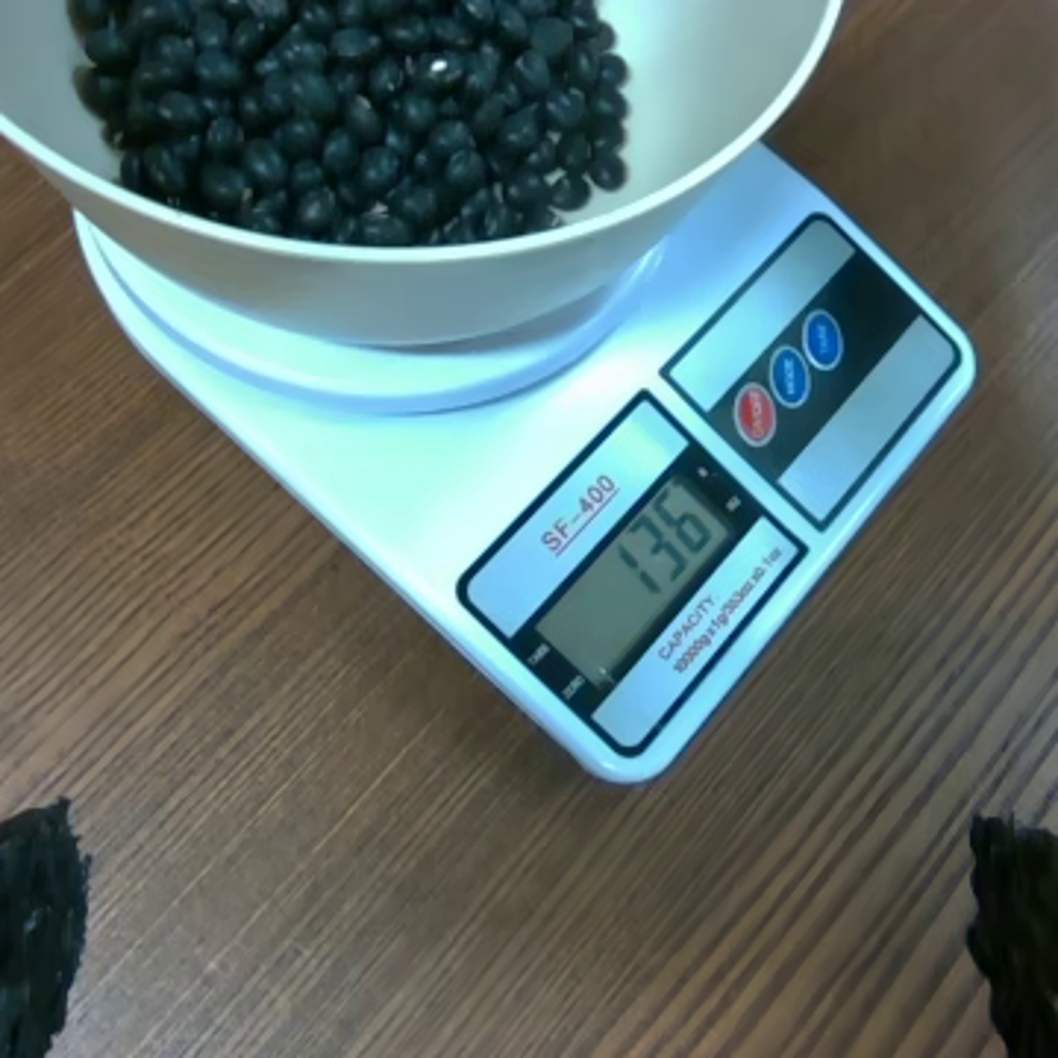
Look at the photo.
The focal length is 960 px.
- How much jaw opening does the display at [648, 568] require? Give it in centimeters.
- Best guess: 2.0 cm.
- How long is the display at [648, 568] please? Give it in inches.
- My estimate is 2.0 in.
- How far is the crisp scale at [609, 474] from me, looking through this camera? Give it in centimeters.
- It's 22.3 cm away.
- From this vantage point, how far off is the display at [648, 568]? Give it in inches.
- It's about 8.7 in away.
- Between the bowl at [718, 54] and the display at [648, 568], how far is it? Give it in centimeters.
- Estimated: 11.4 cm.
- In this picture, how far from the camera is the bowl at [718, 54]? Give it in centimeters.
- I'd estimate 20.5 cm.
